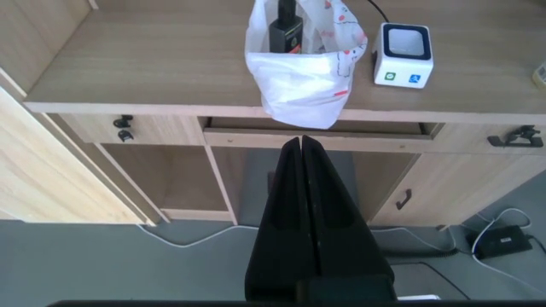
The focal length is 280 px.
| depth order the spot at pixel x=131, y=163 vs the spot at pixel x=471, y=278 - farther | spot at pixel x=471, y=278 |
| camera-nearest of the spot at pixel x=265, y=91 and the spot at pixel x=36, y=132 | spot at pixel x=265, y=91 |
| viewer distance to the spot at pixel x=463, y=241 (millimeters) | 1094 |
